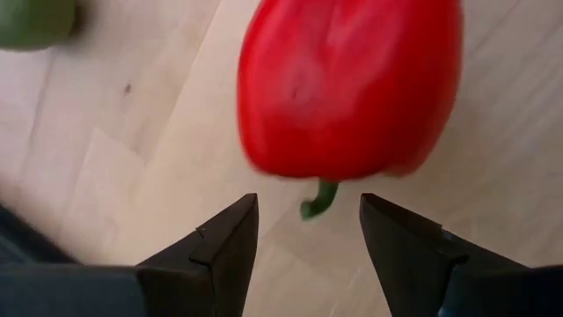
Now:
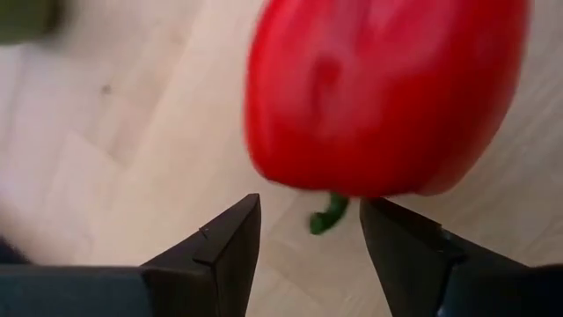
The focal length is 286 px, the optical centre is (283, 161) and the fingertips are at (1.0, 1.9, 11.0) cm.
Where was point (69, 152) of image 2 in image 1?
[95, 148]
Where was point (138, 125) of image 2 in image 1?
[158, 121]
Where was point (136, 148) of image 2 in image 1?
[157, 143]
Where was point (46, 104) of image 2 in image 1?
[72, 103]
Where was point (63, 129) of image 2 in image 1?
[89, 127]
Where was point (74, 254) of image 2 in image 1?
[101, 242]
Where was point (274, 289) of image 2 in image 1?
[288, 268]
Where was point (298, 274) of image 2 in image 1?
[309, 254]
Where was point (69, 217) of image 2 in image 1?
[95, 207]
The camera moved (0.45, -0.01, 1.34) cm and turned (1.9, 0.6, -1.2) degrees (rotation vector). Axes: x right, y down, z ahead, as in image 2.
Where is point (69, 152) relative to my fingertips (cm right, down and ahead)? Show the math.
Match in image 1: (95, 148)
Lens distortion: small
Without the rotation = (95, 148) rotated by (-1.9, -0.6, 1.2) degrees = (91, 153)
Shift in x = 91 − 69 = 22 px
Pixels from centre = 91 − 283 = -192 px
Depth = (focal length × move right − pixels from centre × move ahead) ÷ shift = (286 × 0.45 − (-192) × 1.34) ÷ 22 = (128.7 − (-257.28)) ÷ 22 = 385.98 ÷ 22 = 17.5 cm
Right of the camera ≈ -13.3 cm
Down from the camera ≈ -0.5 cm
From the fingertips = (right, down, depth) − fingertips = (-13.3, -0.5, 17.5) − (1.0, 1.9, 11.0) = (-14.3, -2.4, 6.5) cm
If I closed now, would that point be between the fingertips? no
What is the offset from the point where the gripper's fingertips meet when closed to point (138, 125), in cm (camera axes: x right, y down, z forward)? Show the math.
Match in image 1: (158, 121)
Lens distortion: small
Without the rotation = (158, 121) rotated by (-1.9, -0.6, 1.2) degrees = (156, 128)
Shift in x = 156 − 138 = 18 px
Pixels from centre = 156 − 283 = -127 px
Depth = (focal length × move right − pixels from centre × move ahead) ÷ shift = (286 × 0.45 − (-127) × 1.34) ÷ 18 = (128.7 − (-170.18)) ÷ 18 = 298.88 ÷ 18 = 16.6 cm
Right of the camera = (x − centre x) × depth ÷ focal length = (138 − 283) × 16.6 ÷ 286 = -8.4 cm
Down from the camera = (y − centre y) × depth ÷ focal length = (125 − 161) × 16.6 ÷ 286 = -2.1 cm
From the fingertips = (right, down, depth) − fingertips = (-8.4, -2.1, 16.6) − (1.0, 1.9, 11.0) = (-9.4, -4.0, 5.6) cm
If I closed now, would that point be between the fingertips? no
